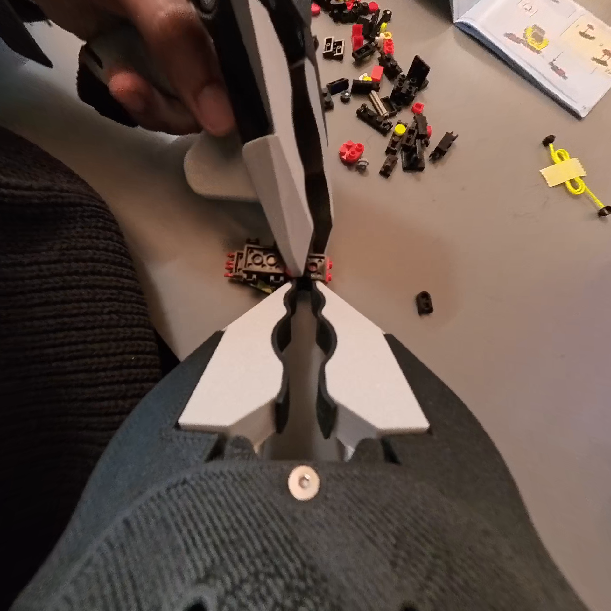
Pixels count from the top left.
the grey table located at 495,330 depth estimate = 0.169 meters.
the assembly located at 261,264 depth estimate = 0.151 meters.
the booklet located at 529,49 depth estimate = 0.217 meters.
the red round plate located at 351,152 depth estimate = 0.182 meters.
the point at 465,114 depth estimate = 0.204 meters.
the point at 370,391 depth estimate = 0.072 meters.
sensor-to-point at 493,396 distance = 0.160 meters.
